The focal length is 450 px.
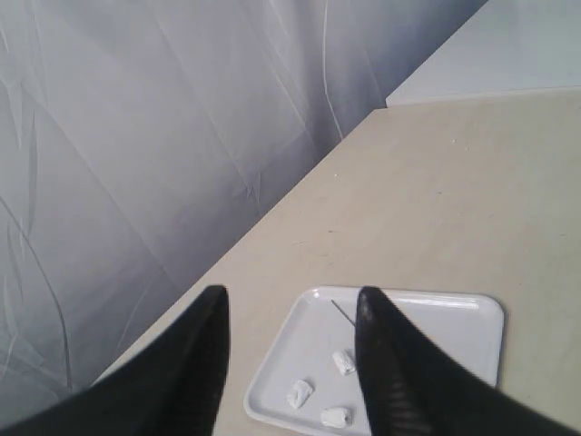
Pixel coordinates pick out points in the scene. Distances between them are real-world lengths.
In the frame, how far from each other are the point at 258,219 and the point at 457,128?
473 mm

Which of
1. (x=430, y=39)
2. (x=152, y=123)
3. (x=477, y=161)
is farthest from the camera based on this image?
(x=430, y=39)

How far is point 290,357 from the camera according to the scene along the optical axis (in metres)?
0.55

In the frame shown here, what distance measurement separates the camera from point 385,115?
3.507 feet

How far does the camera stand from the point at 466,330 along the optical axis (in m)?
0.48

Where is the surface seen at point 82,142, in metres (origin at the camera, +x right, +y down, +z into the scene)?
(-0.342, -0.092, 0.745)

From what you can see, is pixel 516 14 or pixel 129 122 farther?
pixel 516 14

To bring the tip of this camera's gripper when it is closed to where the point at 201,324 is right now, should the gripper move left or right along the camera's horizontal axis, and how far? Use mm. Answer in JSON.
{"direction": "left", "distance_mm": 20}

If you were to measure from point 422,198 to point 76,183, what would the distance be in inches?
22.39

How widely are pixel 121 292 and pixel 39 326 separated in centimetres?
13.8

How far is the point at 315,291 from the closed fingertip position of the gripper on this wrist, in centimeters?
51.5

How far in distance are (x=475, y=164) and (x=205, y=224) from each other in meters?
0.53

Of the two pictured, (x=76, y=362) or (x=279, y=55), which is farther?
(x=279, y=55)

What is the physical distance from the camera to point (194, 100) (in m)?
0.88

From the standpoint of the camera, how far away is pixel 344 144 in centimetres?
101.8

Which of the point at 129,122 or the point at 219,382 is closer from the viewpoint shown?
the point at 219,382

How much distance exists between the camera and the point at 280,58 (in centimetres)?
102.5

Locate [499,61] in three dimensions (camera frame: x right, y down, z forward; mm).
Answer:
(483, -312, 1033)

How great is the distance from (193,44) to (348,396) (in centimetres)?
68.7

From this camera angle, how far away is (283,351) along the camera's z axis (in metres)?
0.56

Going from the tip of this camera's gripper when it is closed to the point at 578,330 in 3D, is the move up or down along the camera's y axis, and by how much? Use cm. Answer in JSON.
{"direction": "down", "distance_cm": 9.7}

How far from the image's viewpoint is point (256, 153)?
101.5cm

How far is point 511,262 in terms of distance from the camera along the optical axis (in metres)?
0.54

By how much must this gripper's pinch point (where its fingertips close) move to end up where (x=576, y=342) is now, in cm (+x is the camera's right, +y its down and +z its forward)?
(27.1, 10.6, 30.9)

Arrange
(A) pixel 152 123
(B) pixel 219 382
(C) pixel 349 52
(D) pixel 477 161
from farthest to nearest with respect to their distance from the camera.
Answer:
(C) pixel 349 52
(A) pixel 152 123
(D) pixel 477 161
(B) pixel 219 382

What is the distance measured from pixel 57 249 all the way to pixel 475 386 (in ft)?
2.57

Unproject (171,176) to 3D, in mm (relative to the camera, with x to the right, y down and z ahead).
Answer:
(-228, -41, 867)
